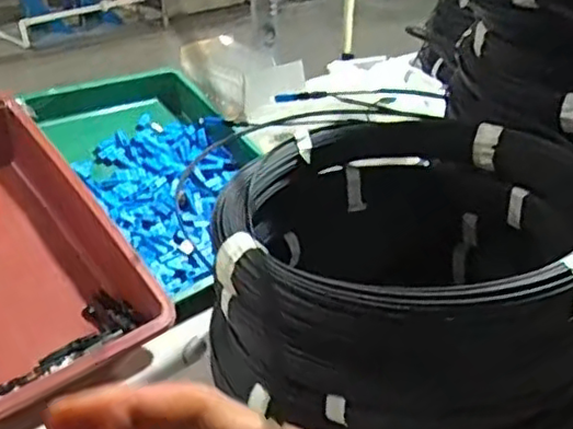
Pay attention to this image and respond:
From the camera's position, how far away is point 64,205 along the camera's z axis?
69.0 centimetres

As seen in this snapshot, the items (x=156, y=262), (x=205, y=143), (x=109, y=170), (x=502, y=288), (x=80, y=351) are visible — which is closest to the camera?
(x=502, y=288)

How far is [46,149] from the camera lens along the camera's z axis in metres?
0.705

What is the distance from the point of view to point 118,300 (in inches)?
25.37

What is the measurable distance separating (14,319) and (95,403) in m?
0.458

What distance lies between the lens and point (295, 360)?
1.417 ft

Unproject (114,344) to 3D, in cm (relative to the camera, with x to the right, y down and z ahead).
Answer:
(-15.0, 11.3, 59.8)

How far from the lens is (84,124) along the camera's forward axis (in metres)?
0.826

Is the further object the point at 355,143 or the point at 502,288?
the point at 355,143

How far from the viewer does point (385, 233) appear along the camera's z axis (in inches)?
25.58

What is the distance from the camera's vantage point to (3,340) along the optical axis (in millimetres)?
596

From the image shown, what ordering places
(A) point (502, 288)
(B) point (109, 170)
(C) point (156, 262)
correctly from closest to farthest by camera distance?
(A) point (502, 288) → (C) point (156, 262) → (B) point (109, 170)

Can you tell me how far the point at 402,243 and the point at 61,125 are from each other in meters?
0.441

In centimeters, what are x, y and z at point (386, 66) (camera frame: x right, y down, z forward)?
(18.2, -27.3, 126.8)

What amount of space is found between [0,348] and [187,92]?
40.7 cm

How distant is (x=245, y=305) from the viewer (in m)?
0.452

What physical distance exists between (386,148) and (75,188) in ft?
1.016

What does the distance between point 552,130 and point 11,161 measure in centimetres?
53.6

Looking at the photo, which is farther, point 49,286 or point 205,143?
point 205,143

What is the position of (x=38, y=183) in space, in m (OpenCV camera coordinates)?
(-0.256, -0.032, 0.708)

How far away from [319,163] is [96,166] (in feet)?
0.905

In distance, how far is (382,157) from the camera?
0.621m

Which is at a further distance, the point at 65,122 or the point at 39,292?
the point at 65,122
